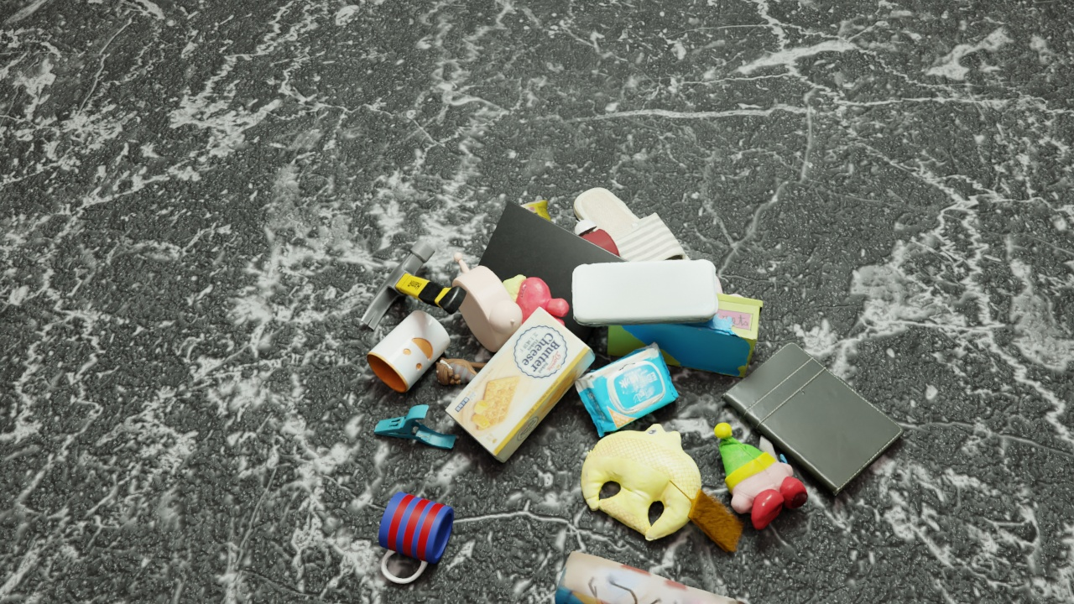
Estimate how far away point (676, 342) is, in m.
1.135
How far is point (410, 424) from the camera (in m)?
1.109
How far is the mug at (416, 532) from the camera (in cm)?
102.0
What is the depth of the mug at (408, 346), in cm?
119.1
